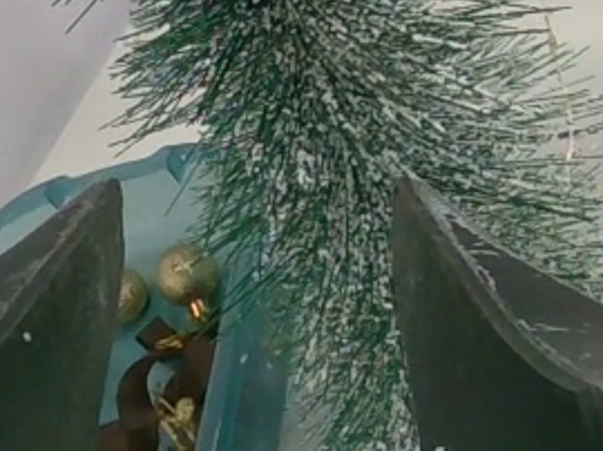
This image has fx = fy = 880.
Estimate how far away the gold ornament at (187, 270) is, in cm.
51.3
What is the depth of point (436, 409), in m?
0.105
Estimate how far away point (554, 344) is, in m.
0.079
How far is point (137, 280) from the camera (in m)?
0.551
